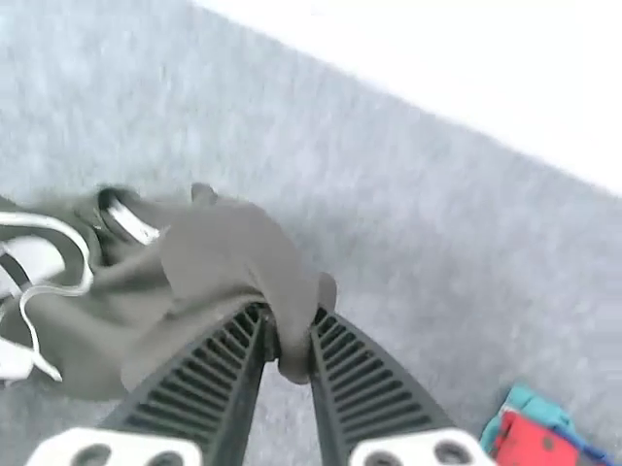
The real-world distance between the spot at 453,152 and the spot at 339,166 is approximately 5 inches.
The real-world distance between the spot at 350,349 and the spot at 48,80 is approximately 15 inches.
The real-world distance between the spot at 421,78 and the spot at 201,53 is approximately 8 inches.
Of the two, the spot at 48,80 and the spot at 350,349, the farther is the spot at 48,80.
